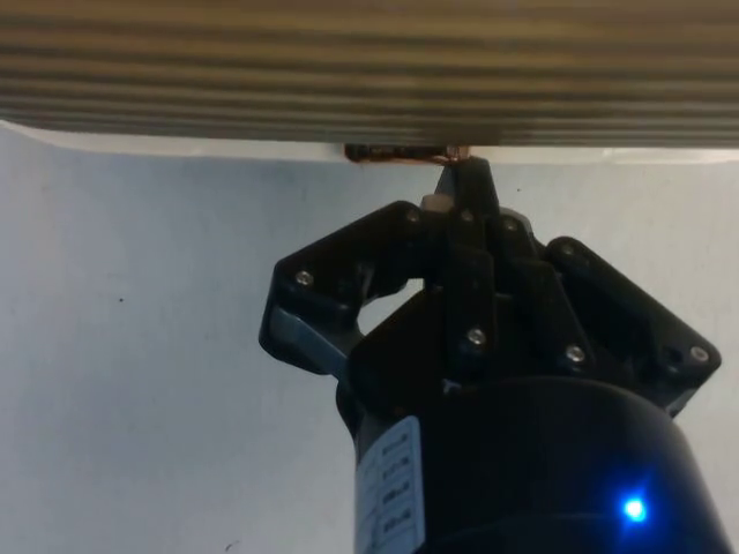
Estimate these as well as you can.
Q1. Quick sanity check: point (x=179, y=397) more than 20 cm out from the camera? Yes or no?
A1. yes

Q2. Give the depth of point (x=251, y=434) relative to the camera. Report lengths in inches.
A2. approx. 19.2 in

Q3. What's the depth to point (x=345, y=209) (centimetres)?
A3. approx. 41.0 cm

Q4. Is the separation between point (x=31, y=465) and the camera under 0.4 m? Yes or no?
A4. no

